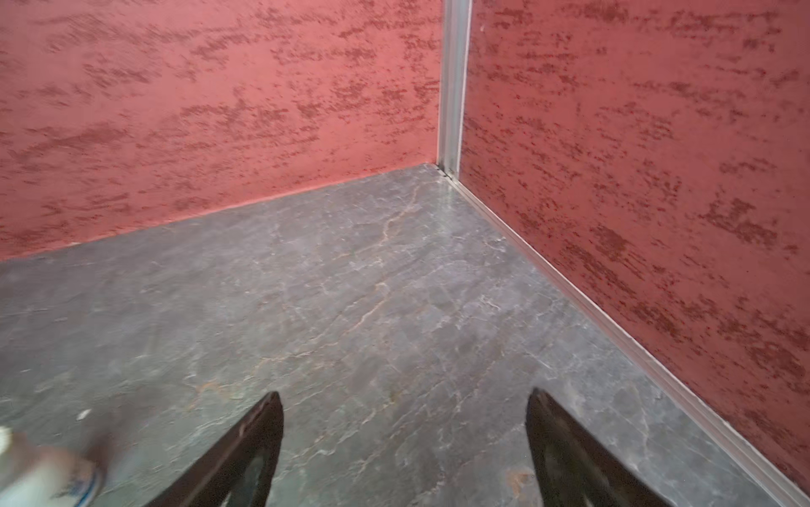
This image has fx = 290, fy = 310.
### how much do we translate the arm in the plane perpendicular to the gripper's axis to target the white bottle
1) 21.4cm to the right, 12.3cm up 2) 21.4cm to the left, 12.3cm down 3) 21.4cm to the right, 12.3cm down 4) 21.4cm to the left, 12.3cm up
2

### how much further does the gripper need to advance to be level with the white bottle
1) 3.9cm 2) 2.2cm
1

